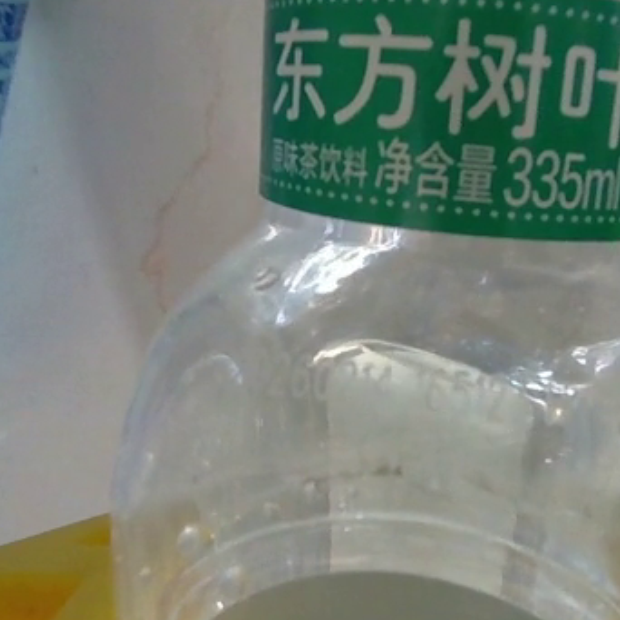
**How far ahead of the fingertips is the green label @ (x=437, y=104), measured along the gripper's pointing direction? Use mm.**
6 millimeters

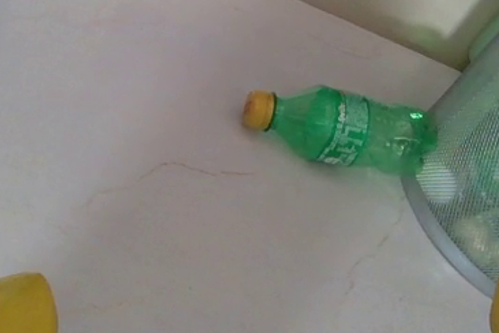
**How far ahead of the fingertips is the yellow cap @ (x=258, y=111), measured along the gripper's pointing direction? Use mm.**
304 millimeters

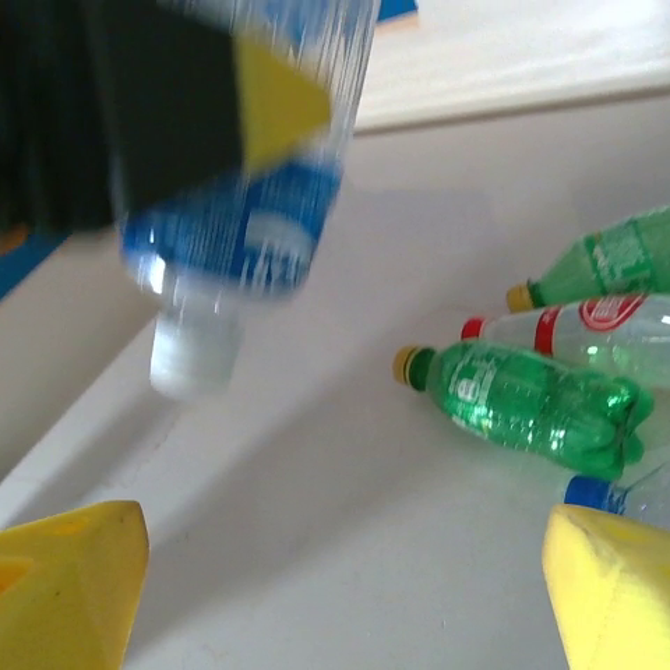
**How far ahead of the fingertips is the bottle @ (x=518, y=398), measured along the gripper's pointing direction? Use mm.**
185 millimeters

